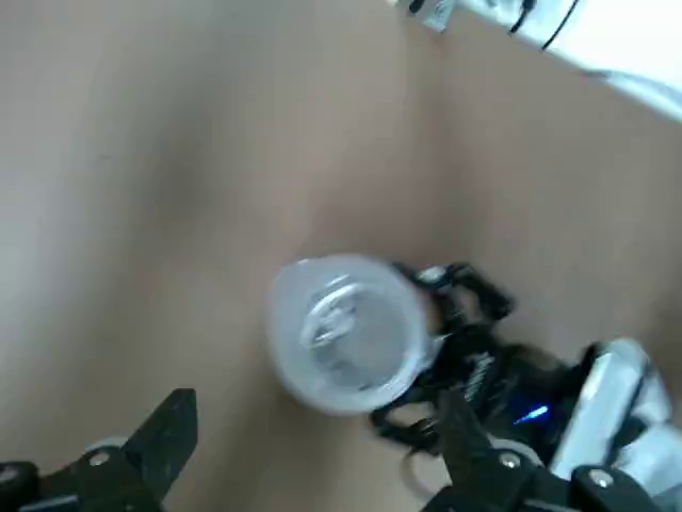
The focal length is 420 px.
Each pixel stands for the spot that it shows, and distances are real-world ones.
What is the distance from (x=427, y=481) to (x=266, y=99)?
44.9cm

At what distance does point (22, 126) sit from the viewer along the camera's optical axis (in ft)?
1.270

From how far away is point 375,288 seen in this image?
34.6 cm

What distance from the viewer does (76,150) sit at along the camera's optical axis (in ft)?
1.297

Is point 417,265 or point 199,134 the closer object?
point 199,134

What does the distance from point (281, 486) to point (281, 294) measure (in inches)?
8.14

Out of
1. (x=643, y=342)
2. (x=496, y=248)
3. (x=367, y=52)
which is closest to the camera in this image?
(x=367, y=52)

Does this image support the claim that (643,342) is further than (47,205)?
Yes

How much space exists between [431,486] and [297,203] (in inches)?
13.61

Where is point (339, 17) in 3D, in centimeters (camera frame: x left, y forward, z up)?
(0.4, 43.9, 26.1)

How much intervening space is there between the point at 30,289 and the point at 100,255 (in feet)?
0.231

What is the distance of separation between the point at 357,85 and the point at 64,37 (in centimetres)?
28.8

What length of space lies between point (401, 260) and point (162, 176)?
26.1cm

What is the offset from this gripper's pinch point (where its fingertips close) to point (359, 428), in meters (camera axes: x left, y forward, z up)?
(-0.026, 0.292, -0.130)

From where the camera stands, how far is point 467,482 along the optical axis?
86mm

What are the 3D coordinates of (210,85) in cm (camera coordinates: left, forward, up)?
(13.4, 41.7, 17.8)

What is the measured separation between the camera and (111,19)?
39.9 cm

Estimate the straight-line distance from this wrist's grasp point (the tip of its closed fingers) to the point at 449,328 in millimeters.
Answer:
232

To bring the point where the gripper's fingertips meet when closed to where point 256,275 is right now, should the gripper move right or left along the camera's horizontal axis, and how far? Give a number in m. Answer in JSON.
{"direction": "left", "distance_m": 0.081}

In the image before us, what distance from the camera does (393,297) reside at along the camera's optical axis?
34.2cm

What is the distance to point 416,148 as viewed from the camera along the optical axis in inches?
17.97

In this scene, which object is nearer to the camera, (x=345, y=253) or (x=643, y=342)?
(x=345, y=253)

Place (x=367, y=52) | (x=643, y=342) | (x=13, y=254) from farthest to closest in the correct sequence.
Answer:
(x=643, y=342) → (x=367, y=52) → (x=13, y=254)

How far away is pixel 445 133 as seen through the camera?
46.2cm

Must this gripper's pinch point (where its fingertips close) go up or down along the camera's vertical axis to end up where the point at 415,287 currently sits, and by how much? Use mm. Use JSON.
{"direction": "up", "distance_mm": 28}

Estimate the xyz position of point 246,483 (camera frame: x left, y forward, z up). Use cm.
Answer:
(10.0, 42.5, -23.0)

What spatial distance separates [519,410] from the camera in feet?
1.067
